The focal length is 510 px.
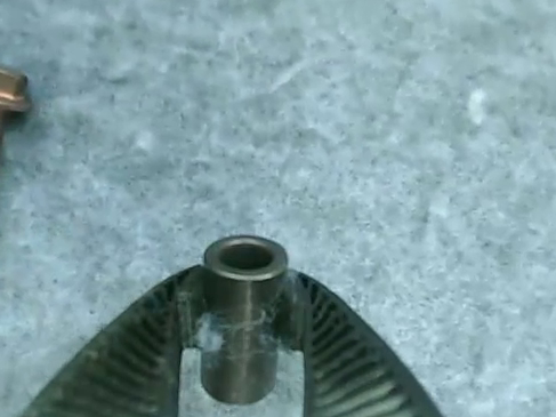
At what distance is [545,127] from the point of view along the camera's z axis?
0.478 ft

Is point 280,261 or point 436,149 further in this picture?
point 436,149

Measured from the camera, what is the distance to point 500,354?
0.154 meters

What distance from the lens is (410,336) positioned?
15.2 cm

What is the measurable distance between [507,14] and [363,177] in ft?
0.196

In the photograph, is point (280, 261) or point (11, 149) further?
point (11, 149)

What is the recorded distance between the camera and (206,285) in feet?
0.369

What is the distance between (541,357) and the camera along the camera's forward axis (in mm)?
154

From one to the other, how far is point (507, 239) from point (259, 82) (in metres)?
0.084

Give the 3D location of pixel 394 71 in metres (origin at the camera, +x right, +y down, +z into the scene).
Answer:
(0.033, -0.038, 0.143)

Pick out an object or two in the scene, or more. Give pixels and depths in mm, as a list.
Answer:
- grey carpet [407,81]: 143 mm
- black sleeve [243,362]: 115 mm

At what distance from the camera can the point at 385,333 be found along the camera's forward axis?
152 millimetres

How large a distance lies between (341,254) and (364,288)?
0.012 m

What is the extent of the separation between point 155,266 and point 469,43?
10.8cm

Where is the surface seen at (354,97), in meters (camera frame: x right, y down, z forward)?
(0.021, -0.031, 0.143)

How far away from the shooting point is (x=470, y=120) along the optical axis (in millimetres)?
145

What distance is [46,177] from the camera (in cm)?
14.4
